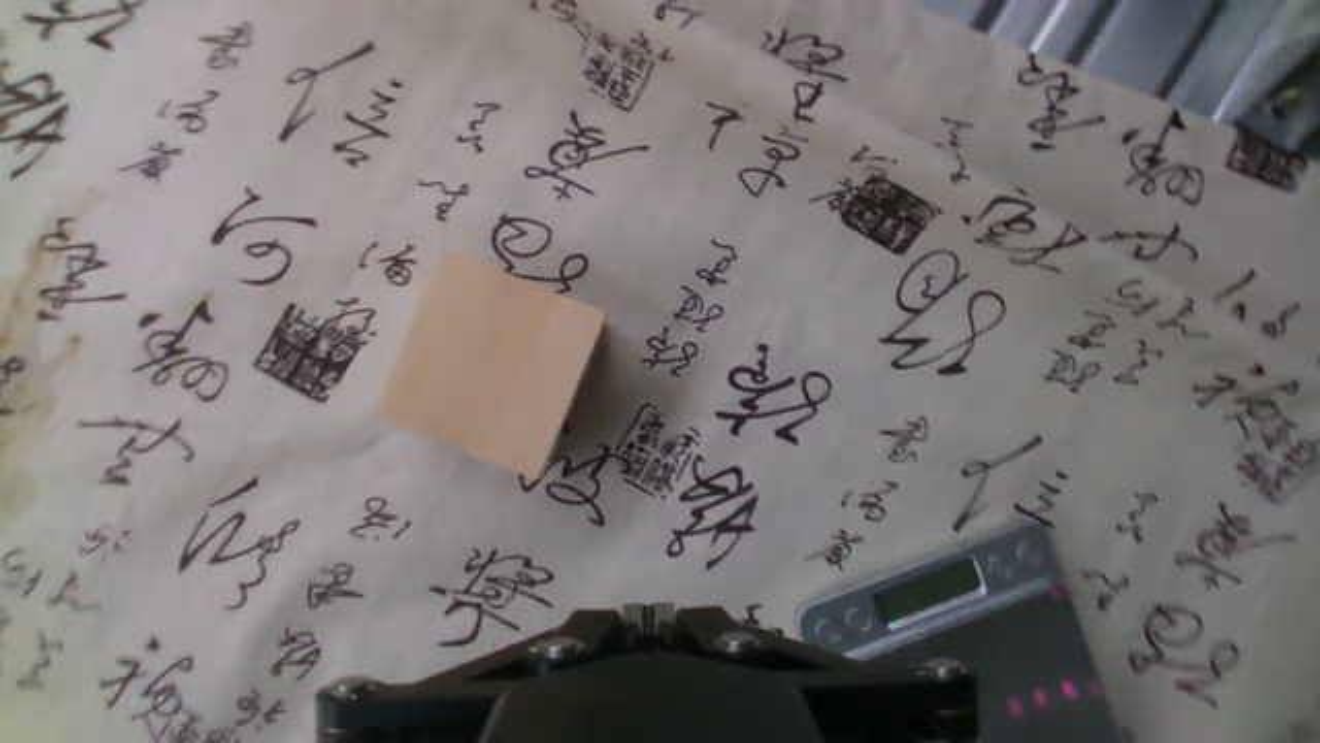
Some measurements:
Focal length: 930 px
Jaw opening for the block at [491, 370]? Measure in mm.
Maybe 60mm.
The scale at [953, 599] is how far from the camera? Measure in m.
Depth: 0.352m.
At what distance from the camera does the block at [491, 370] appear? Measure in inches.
Approximately 12.4in.
